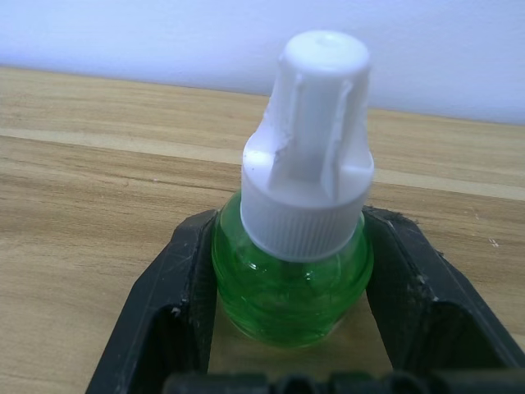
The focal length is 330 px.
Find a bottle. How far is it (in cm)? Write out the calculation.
Location: (292, 256)
Edge pixels: (292, 346), (294, 37)
Size in pixels = √((294 - 292)² + (346 - 37)²) = 309 px
Physical size ≈ 6.8 cm
Distance = focal length × physical size / size in pixels = 330 × 6.8 / 309 = 7.3 cm
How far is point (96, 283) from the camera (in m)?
0.10
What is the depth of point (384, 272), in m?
0.07
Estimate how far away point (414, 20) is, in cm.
15.0
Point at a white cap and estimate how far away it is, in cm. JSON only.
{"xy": [308, 163], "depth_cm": 5.7}
